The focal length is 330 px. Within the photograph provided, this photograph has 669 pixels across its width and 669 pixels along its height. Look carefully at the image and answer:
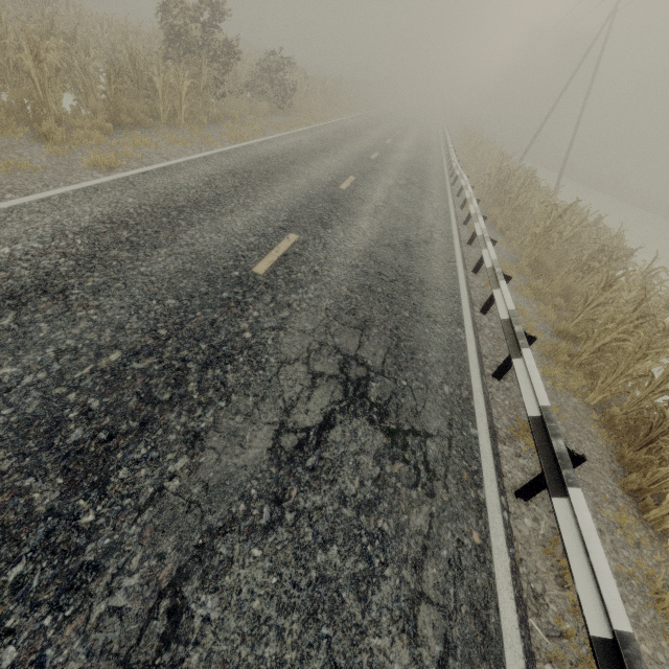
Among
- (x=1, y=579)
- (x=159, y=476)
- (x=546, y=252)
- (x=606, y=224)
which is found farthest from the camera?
(x=606, y=224)

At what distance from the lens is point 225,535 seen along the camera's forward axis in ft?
7.98

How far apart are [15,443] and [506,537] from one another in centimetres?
423

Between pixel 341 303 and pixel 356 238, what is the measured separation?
8.75 feet

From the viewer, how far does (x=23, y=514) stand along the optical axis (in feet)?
7.15

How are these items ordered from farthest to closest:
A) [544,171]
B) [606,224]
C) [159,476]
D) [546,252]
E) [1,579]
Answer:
1. [544,171]
2. [606,224]
3. [546,252]
4. [159,476]
5. [1,579]

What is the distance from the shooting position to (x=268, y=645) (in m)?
2.08

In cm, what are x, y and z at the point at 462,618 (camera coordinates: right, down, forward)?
(98, 216, 255)

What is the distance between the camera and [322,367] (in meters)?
4.02

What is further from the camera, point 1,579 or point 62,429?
point 62,429

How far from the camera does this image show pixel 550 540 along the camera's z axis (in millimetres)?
3418

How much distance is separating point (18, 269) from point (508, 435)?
20.7ft

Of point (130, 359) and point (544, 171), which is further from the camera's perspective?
point (544, 171)

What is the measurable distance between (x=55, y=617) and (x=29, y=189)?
21.0 ft

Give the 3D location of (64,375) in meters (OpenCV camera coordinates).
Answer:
(-2.41, 0.37, 2.98)

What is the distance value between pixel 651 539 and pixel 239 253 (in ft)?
21.5

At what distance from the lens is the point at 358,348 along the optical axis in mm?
4504

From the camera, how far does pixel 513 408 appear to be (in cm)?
490

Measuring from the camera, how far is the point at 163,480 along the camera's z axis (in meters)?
2.58

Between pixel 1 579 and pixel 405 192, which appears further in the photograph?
pixel 405 192

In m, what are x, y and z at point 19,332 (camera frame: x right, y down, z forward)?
(-3.00, -0.01, 3.19)

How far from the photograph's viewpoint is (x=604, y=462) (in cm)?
461
